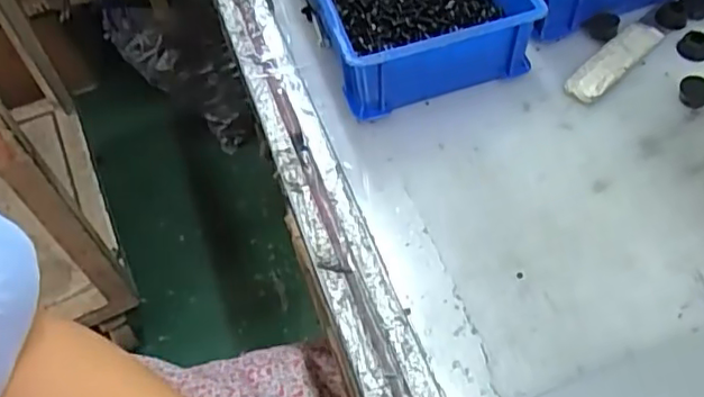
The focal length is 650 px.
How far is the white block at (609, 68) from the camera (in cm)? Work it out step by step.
Edge pixels: (572, 97), (652, 25)
Real span ≈ 8.2 cm
Span in the image = sqrt((652 - 572)^2 + (97 - 25)^2) = 108 px
Distance from the camera = focal length * real span / span in the image = 650 * 8.2 / 108 = 49.4 cm
